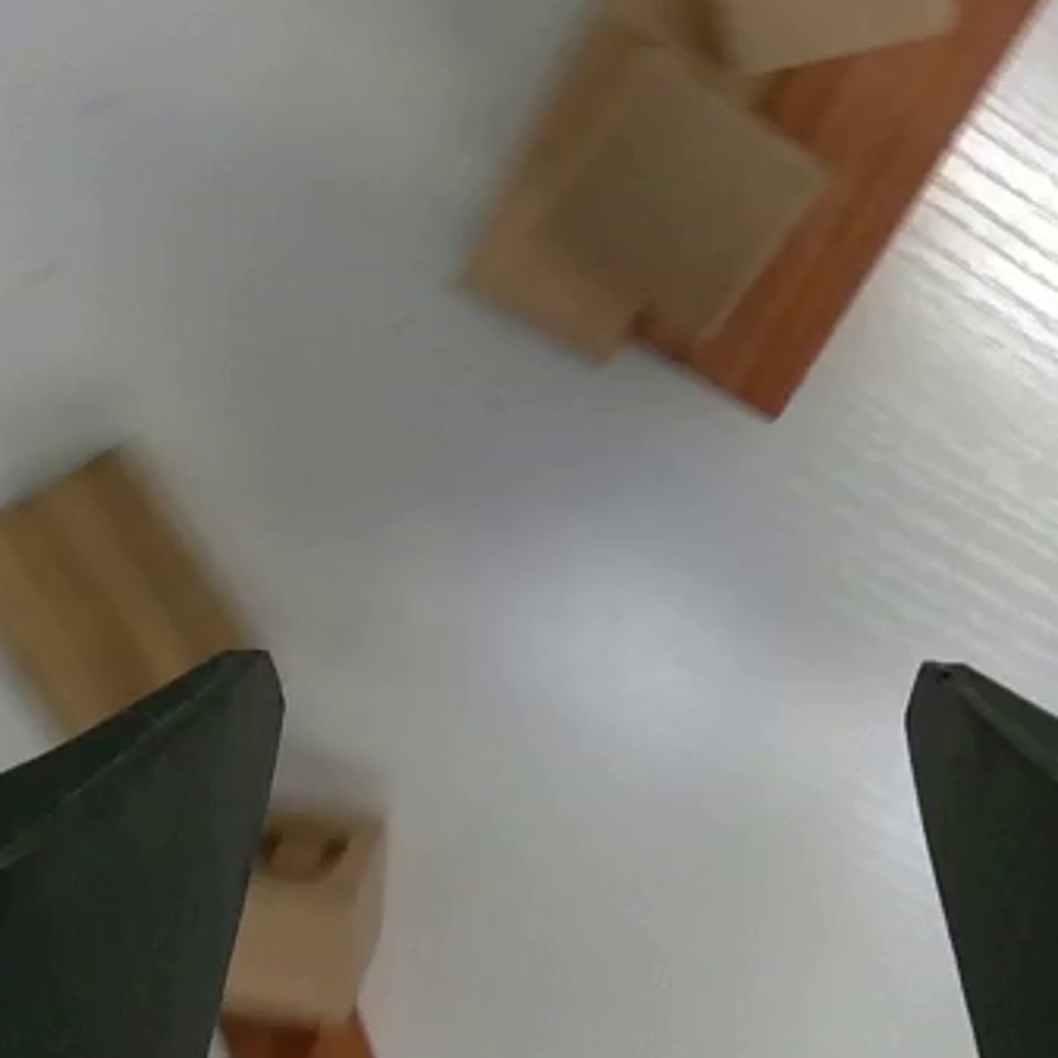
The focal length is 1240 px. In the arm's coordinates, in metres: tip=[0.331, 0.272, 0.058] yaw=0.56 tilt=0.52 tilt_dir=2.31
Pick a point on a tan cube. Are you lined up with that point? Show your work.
Tan cube: at (309, 937)
Where the gripper would land: (630, 490)
Error right in the picture ≈ -0.058 m
Error up in the picture ≈ -0.082 m
Picture right, in the arm's axes = (cos(yaw), sin(yaw)) = (cos(0.56), sin(0.56)) = (0.847, 0.531)
Picture up, in the arm's axes = (-sin(yaw), cos(yaw)) = (-0.531, 0.847)
Move = error right · picture right + error up · picture up = -0.058 · (0.847, 0.531) + (-0.082) · (-0.531, 0.847) = (-0.006, -0.100) m
Goal = tip + move = (0.331, 0.272) + (-0.006, -0.100) = (0.325, 0.172) m
Length of the move = √((-0.006)² + (-0.100)²) = 0.100 m
Lined up (within 0.02 m)? 0.100 ≥ 0.02, so no
